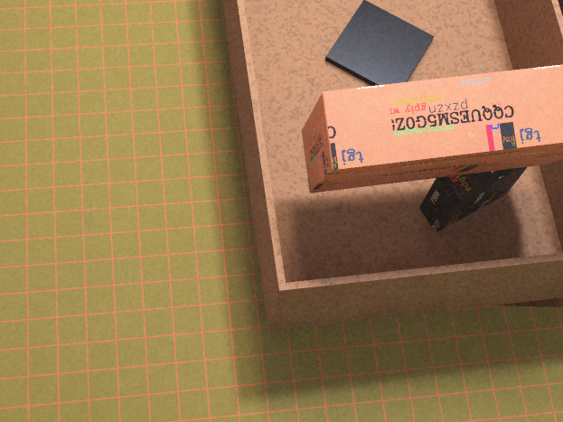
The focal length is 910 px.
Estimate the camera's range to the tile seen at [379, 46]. 95.0 centimeters
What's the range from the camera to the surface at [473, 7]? 98.9 centimeters
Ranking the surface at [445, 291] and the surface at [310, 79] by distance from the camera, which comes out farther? the surface at [310, 79]
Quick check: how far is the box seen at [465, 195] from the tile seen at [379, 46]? 21.4 centimeters
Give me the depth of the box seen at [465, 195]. 82.0 centimeters
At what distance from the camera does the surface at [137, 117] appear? 90.7 centimeters
